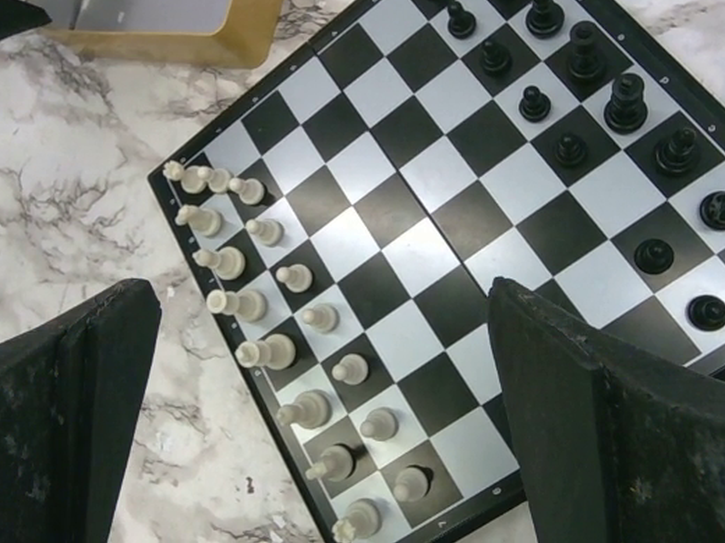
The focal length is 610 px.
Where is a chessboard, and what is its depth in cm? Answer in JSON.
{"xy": [483, 139], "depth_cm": 32.2}
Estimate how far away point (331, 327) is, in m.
0.33
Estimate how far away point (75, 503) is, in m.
0.10
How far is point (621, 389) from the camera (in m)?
0.08
